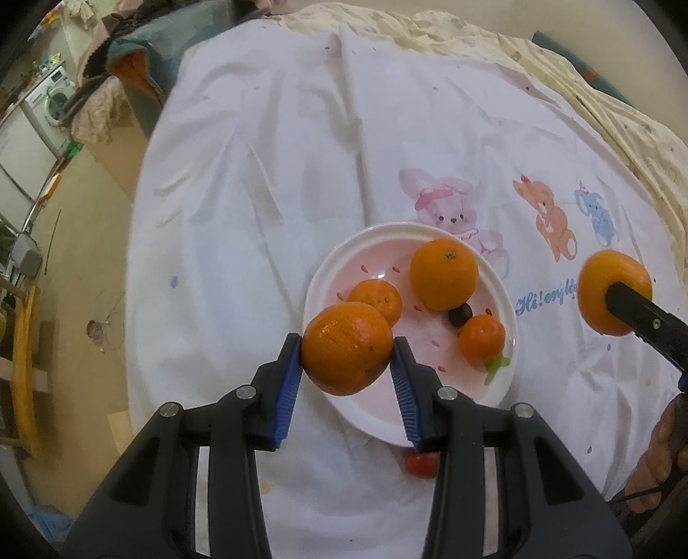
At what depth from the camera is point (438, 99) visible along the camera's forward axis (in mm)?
362

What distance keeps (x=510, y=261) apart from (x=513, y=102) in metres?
0.45

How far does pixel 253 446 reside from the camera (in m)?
0.06

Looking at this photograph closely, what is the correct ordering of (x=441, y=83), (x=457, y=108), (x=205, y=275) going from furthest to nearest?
1. (x=441, y=83)
2. (x=457, y=108)
3. (x=205, y=275)

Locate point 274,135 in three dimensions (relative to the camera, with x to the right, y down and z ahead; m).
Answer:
(-0.087, -0.175, 0.288)

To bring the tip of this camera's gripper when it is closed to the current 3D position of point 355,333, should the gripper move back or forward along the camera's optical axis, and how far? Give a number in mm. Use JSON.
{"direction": "back", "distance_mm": 24}

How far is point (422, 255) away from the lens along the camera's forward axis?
21.7 cm

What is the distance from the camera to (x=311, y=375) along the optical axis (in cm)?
10.8

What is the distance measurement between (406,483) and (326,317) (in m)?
0.18

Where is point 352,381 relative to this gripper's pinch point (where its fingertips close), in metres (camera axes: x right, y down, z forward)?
(0.003, 0.009, -0.026)

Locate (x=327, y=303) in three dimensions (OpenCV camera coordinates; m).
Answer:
(-0.015, 0.022, 0.214)

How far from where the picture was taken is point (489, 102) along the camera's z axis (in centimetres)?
38.2

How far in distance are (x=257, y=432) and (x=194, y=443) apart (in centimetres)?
2.3

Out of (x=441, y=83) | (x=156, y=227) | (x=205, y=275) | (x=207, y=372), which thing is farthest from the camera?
(x=441, y=83)

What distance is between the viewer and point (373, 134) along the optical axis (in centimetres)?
29.5

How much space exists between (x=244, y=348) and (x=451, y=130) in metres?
0.39

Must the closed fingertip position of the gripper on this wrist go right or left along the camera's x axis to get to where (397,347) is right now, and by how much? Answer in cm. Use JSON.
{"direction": "right", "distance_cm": 2.2}

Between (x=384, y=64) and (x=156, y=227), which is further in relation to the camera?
(x=384, y=64)

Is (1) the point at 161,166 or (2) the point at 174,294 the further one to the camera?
(1) the point at 161,166

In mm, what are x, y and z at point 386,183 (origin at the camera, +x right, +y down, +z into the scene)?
(46, -104, 283)

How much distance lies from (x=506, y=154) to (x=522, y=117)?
0.606 feet

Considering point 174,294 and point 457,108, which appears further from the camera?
point 457,108

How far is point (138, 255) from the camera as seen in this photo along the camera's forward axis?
0.723 ft

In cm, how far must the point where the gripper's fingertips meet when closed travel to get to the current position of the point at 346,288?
10.0

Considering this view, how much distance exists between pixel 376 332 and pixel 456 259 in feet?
0.42

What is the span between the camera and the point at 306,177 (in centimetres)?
27.0

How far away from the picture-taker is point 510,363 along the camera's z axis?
0.20 meters
